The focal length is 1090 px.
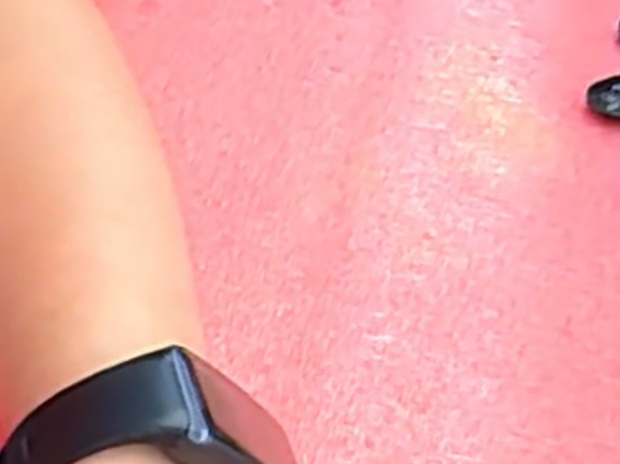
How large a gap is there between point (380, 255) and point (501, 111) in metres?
0.090

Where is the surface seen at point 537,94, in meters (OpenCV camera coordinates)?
(0.080, -0.048, 0.388)

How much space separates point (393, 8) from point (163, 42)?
9.1 centimetres

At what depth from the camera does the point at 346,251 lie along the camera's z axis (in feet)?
1.045

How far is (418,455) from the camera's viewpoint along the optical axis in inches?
10.64

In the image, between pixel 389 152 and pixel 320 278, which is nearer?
pixel 320 278

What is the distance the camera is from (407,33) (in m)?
0.408

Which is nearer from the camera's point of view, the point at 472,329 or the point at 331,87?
the point at 472,329

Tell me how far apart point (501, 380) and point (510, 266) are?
0.145ft

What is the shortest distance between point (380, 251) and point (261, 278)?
37 mm

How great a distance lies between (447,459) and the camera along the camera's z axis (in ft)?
0.888

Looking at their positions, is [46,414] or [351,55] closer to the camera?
[46,414]

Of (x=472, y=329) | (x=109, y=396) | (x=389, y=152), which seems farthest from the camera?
(x=389, y=152)

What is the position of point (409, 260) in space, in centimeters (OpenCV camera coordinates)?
(2.9, 0.8, 31.9)

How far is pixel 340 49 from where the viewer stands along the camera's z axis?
393 mm

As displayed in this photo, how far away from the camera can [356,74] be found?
0.384 meters

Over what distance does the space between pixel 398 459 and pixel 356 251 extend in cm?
7.1

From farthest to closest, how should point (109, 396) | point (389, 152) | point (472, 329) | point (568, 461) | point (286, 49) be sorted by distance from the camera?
point (286, 49)
point (389, 152)
point (472, 329)
point (568, 461)
point (109, 396)

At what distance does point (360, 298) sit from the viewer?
307 mm

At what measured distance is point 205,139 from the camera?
347 mm

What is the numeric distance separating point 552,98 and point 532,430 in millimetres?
148

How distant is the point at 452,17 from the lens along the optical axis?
1.371 ft

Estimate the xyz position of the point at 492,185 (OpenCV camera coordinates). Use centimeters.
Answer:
(5.8, -1.5, 35.0)
